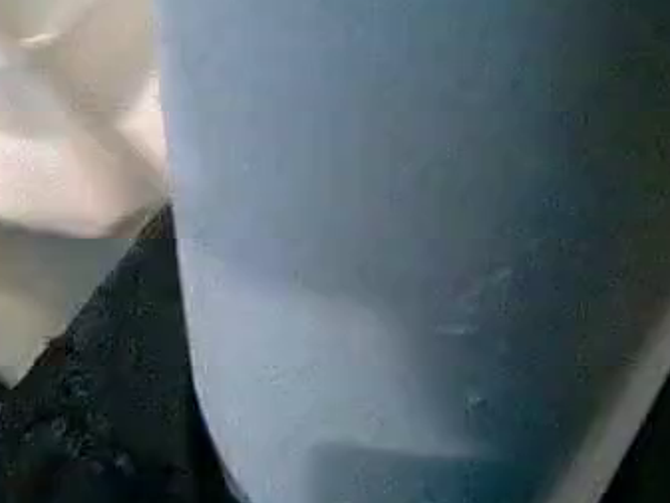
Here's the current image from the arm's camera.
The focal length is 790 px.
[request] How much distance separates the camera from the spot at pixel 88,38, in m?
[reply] roughly 0.286 meters
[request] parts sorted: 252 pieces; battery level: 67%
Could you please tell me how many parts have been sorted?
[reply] 252 pieces
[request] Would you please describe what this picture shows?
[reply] A blurry close-up shows a large, smooth blue-grey object with a rounded lower left edge and a few light marks, with a crumpled-looking pale material at the upper left and a dark, textured area below it.
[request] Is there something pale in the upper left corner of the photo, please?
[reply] Yes, there is.
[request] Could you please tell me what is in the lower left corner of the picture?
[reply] A dark, rough-textured surface
